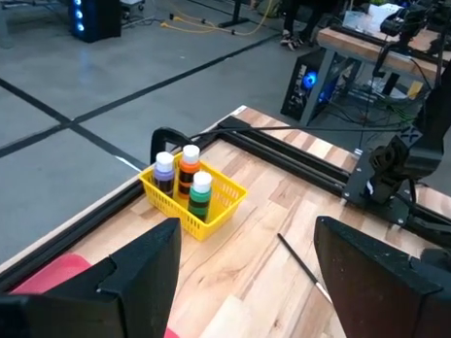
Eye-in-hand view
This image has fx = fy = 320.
### Align with the bottle seen at 201,184: left or right? Answer in JSON.
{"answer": "left"}

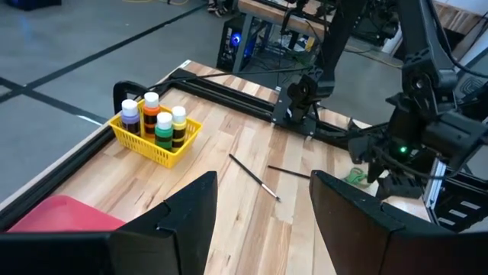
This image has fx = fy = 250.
### Align with the bottle seen at 130,115: left or right? Answer in JSON.
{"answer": "left"}

